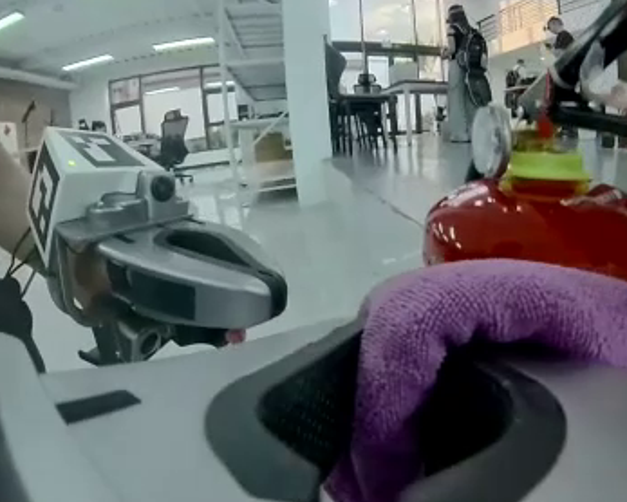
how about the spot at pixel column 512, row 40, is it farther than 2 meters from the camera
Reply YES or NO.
YES.
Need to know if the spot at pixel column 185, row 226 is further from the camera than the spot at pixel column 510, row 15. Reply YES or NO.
NO.
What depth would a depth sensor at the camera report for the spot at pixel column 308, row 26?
That's 1.36 meters.
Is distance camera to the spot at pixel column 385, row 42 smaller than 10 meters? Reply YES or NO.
YES.
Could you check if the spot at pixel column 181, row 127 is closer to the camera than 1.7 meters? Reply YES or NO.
NO.
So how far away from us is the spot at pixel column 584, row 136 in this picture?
Its depth is about 1.71 meters.
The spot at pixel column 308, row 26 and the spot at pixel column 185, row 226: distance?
Around 1.77 meters.
